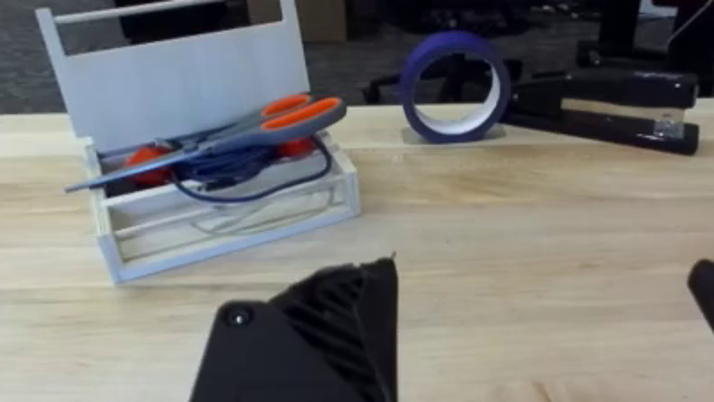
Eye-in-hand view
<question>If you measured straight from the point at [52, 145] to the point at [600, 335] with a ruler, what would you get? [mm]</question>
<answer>521</answer>
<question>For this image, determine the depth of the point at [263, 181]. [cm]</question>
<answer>48.5</answer>
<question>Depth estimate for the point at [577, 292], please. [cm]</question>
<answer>42.4</answer>
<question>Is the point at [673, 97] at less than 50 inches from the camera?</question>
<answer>yes</answer>
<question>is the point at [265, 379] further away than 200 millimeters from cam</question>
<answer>no</answer>
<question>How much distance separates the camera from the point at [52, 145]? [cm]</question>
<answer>63.9</answer>
